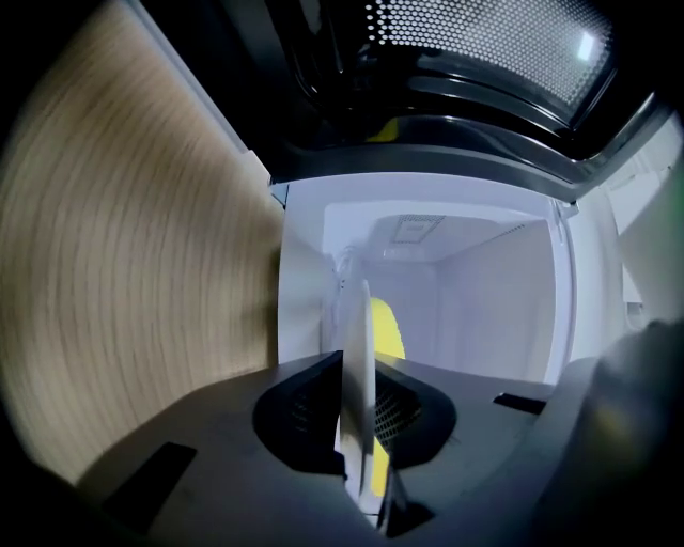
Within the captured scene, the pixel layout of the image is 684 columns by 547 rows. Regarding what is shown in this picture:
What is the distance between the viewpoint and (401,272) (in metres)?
0.314

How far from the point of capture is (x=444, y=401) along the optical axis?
4.8 centimetres

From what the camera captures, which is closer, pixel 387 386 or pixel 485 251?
pixel 387 386

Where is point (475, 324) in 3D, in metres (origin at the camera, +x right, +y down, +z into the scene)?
(0.193, 0.078, 0.194)

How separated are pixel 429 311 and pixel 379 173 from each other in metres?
0.304

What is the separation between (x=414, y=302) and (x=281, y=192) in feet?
1.000

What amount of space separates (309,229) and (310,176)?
1.23 inches

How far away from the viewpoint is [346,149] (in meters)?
0.064

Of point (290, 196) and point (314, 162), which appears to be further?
point (290, 196)

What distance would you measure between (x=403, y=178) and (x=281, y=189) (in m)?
0.075

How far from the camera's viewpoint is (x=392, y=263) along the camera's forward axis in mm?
314

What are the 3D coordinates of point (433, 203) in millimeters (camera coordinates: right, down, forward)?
(55, -43, 89)

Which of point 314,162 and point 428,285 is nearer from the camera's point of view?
point 314,162

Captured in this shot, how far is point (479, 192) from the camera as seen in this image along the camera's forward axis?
0.074 meters

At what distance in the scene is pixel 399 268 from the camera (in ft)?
1.031

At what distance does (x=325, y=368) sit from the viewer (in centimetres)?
8.2

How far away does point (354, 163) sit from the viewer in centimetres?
7.3

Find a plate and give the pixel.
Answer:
(357,363)
